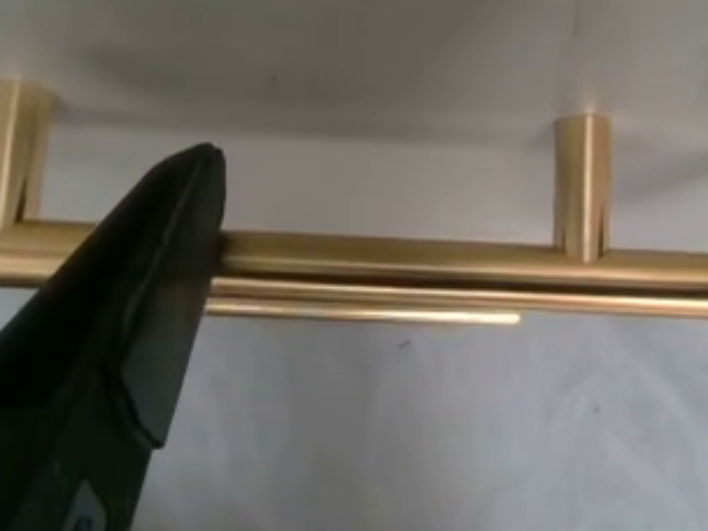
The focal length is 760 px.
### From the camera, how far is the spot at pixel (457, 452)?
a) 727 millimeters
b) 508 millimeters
b

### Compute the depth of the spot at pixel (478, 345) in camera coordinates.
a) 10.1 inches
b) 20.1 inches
b

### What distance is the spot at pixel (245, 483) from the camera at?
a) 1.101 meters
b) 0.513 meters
b

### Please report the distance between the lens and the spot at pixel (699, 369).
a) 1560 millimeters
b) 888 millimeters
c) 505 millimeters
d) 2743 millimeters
c

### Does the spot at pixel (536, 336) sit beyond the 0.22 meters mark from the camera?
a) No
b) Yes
b

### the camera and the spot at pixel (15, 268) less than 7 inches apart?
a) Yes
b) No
a

